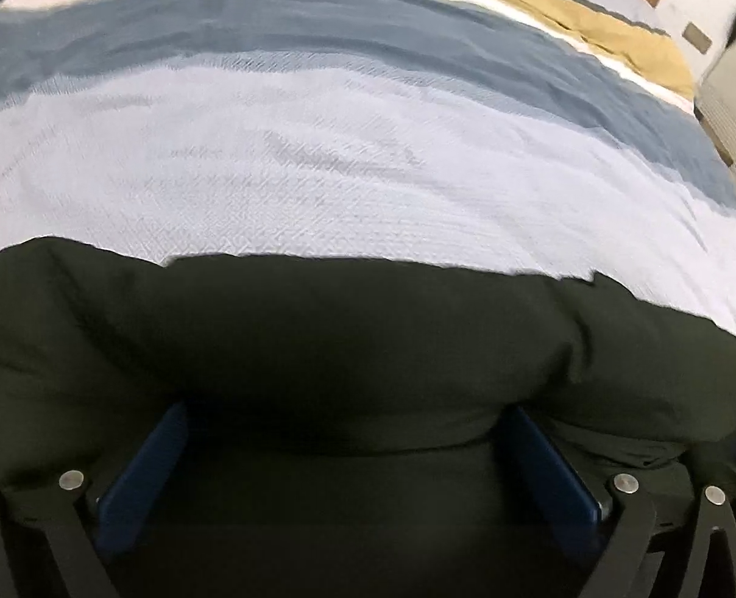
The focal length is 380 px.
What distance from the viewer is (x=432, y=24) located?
361mm

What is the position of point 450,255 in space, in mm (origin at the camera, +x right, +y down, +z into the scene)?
(51, -26, 220)

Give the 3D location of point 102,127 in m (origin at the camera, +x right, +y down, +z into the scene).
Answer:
(-0.211, -0.138, 0.214)

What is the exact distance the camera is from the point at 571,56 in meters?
0.43

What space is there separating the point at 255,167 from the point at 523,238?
0.614 ft

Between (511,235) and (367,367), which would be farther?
(511,235)

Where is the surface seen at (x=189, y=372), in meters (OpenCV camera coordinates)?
(-0.057, 0.024, 0.107)

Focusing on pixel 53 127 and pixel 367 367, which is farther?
pixel 53 127

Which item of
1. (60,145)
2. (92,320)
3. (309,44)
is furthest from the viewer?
(309,44)

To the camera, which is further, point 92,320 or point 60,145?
point 60,145

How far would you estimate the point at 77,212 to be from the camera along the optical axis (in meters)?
0.18

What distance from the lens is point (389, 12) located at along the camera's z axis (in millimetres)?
356

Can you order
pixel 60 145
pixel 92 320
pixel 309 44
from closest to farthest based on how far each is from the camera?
pixel 92 320
pixel 60 145
pixel 309 44

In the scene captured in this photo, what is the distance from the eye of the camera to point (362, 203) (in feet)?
0.73

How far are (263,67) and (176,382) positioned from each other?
28.3 cm

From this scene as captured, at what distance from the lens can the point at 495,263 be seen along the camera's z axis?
0.739 feet

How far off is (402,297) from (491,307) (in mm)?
31

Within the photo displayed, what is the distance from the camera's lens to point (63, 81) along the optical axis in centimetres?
23.0

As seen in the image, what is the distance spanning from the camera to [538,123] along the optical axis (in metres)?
0.31

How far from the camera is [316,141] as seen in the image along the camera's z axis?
23.8 cm

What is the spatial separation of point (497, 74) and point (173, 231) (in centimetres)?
36.0

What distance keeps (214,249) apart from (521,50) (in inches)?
18.52

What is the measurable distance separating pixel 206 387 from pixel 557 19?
837mm
